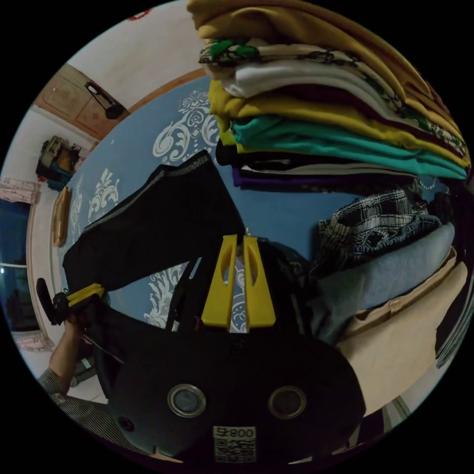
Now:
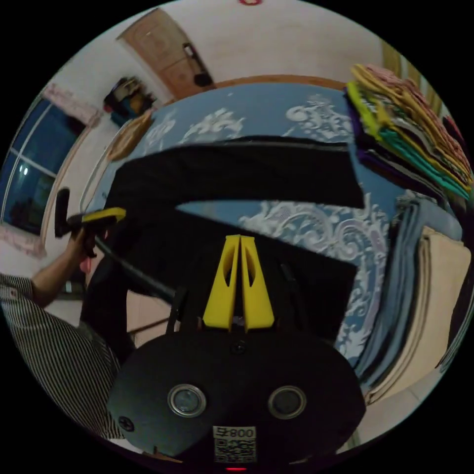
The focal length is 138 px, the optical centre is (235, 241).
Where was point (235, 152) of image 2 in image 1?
[117, 237]
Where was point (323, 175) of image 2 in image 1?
[191, 241]
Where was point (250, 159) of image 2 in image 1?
[128, 244]
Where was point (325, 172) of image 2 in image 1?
[193, 234]
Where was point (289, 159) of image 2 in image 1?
[155, 232]
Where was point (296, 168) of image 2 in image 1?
[163, 243]
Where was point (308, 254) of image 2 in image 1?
hidden
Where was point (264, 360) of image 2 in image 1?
on the gripper
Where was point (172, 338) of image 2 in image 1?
on the gripper
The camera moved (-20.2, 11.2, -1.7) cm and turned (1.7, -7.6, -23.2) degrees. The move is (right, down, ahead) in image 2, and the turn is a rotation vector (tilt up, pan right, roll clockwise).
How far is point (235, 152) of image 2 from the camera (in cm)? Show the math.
Match in image 1: (117, 237)
Lens distortion: too large to triangulate
Estimated depth ~ 28.7 cm
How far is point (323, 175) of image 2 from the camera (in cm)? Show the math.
Match in image 1: (191, 241)
Lens distortion: too large to triangulate
Estimated depth ~ 21.8 cm
